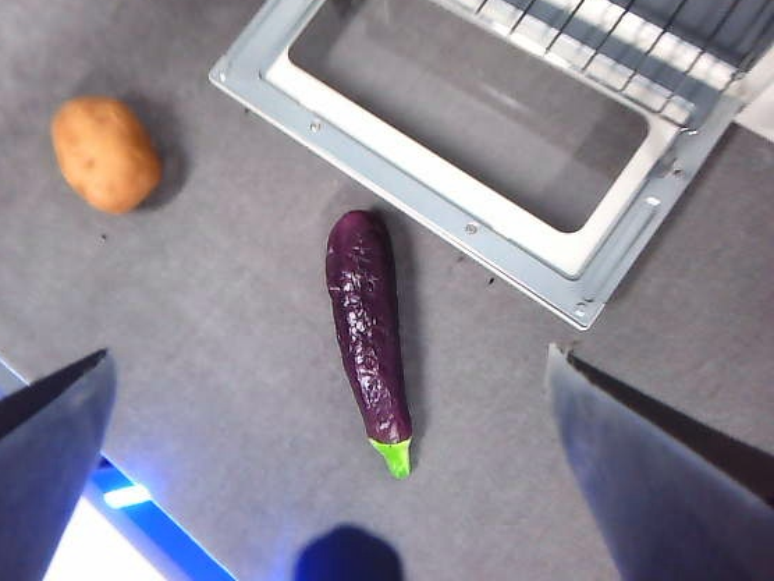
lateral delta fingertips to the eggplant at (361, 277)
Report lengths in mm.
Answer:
Right by 13 mm.
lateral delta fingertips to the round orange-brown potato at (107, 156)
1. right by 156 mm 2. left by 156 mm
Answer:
2.
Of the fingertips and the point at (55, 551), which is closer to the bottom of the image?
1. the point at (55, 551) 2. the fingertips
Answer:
1.
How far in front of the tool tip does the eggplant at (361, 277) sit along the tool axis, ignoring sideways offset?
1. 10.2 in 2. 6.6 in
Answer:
1.
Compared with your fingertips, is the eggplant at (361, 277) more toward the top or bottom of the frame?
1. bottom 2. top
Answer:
2.
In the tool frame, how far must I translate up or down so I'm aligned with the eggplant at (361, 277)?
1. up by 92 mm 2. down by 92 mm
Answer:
2.
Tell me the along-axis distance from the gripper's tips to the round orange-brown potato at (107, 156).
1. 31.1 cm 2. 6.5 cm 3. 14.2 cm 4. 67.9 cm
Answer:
1.
